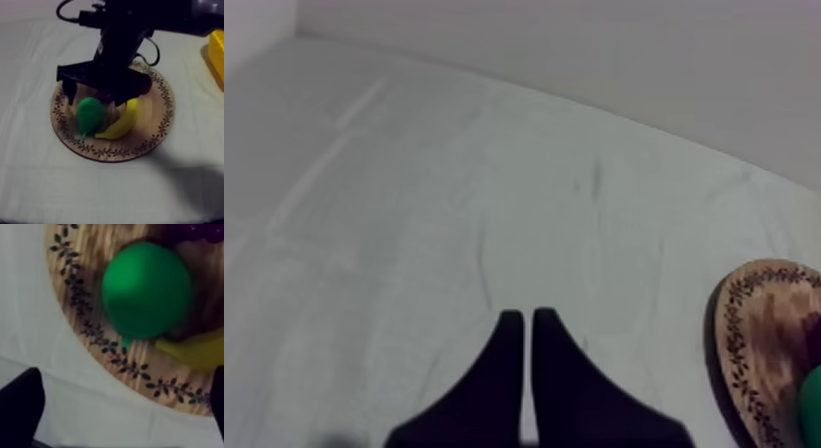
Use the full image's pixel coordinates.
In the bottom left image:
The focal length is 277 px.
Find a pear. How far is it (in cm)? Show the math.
Position in the image: (147, 289)
Edge pixels: (124, 247), (166, 332)
Span in the image = sqrt((166 - 124)**2 + (332 - 247)**2) = 95 px
Real span ~ 6.6 cm
Depth = focal length * real span / span in the image = 277 * 6.6 / 95 = 19.2 cm
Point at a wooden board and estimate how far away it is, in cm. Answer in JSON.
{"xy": [105, 224], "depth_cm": 22.7}
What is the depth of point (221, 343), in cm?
19.6
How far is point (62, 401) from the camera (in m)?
0.302
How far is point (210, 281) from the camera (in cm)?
21.6
